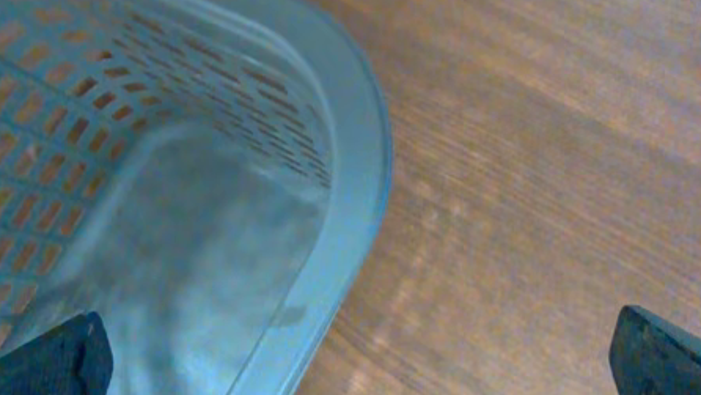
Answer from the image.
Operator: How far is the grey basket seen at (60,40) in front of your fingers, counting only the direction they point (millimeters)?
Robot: 277 mm in the pointing direction.
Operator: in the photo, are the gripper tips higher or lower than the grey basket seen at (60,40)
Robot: In the photo, the gripper tips appear lower than the grey basket seen at (60,40).
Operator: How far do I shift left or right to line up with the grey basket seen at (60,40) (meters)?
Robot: Estimate: 0.210 m to the left.
